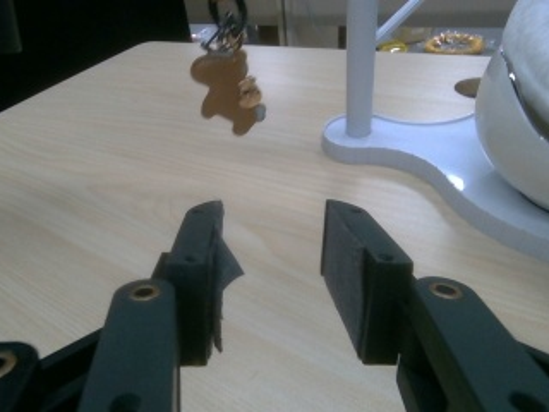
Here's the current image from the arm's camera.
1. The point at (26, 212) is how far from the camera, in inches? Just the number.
11.9
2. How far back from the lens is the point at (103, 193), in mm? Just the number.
311
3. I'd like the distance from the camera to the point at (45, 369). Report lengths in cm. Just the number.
5.7
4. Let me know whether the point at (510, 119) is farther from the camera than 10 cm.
yes
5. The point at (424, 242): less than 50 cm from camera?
yes
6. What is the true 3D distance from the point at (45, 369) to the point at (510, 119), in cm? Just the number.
21.5
